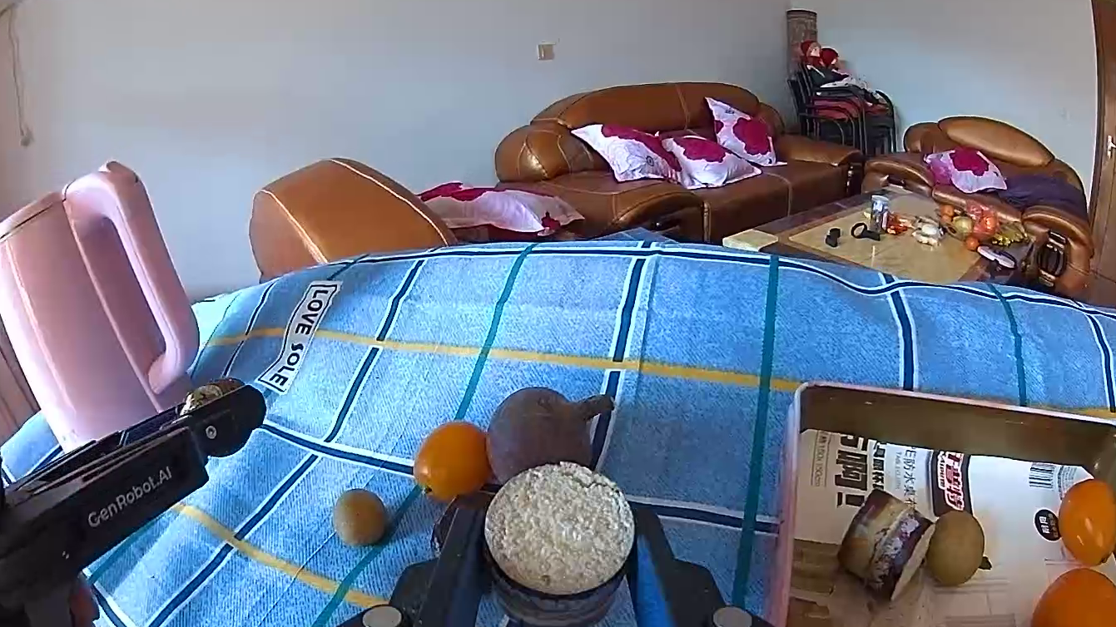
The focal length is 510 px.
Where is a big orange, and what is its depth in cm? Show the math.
Pixel: (450, 460)
Endpoints: (414, 475), (486, 446)
Apparent size = √((486 - 414)² + (475 - 446)²) = 78 px
Real size ≈ 3.6 cm
Distance = focal length × real size / apparent size = 510 × 3.6 / 78 = 23.5 cm
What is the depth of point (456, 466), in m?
0.221
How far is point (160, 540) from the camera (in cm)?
21.8
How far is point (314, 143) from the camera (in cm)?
183.3
